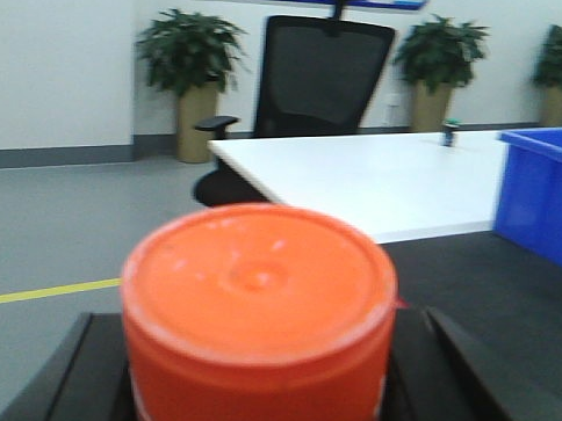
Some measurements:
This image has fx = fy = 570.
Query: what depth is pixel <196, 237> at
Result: 10.1 centimeters
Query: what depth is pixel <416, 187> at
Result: 133.8 centimeters
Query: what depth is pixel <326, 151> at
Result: 160.1 centimeters
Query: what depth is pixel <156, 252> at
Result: 9.7 centimeters
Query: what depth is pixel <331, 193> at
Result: 125.0 centimeters
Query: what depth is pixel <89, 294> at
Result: 215.7 centimeters
